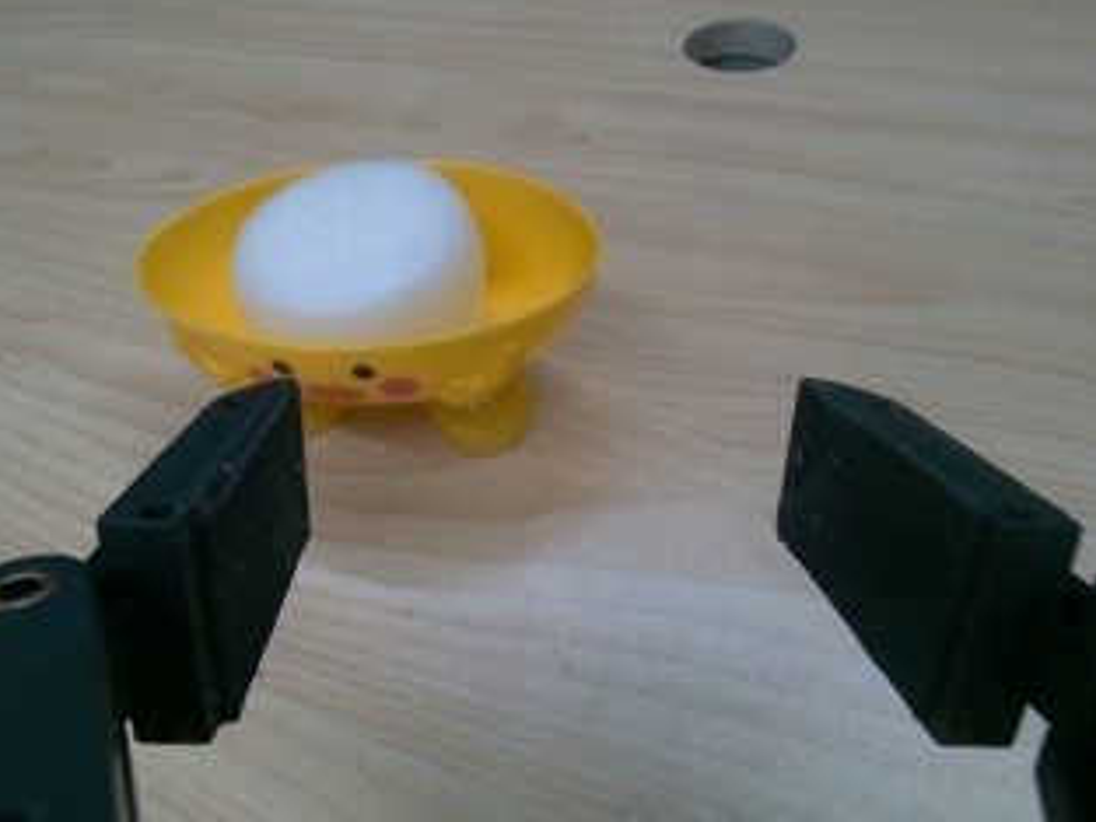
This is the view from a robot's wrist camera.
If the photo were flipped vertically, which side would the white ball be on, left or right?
Left
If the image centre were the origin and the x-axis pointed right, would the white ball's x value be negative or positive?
Negative
